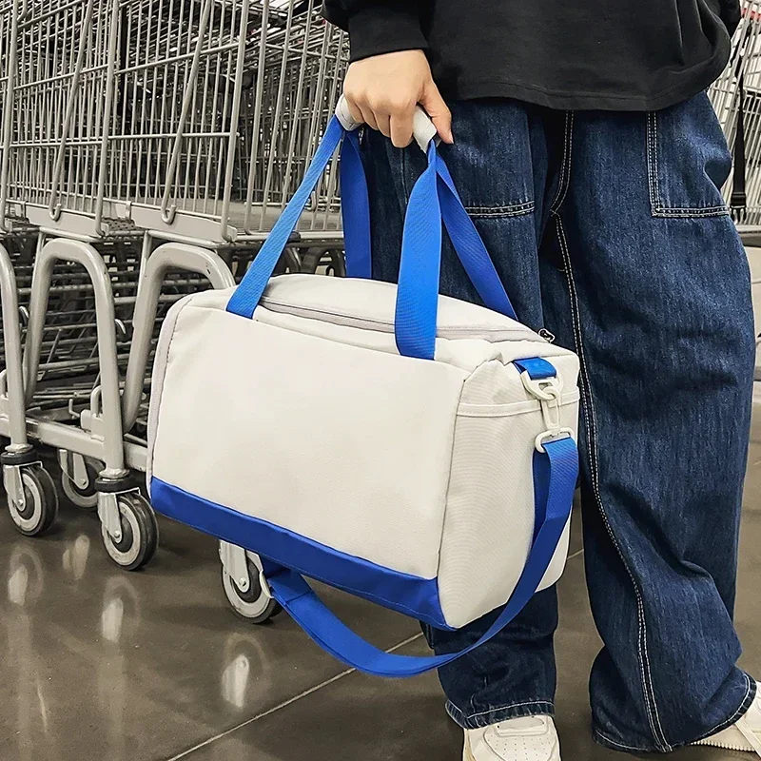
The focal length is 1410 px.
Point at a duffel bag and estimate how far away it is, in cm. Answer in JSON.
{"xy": [369, 425], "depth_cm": 145.6}
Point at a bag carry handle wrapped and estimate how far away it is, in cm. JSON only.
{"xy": [413, 244], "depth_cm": 150.4}
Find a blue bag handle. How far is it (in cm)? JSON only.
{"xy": [534, 571], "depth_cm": 148.5}
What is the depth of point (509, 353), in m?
1.443
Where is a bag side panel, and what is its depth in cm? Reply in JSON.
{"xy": [310, 435], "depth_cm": 149.5}
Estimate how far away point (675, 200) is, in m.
1.606
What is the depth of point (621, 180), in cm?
160.0
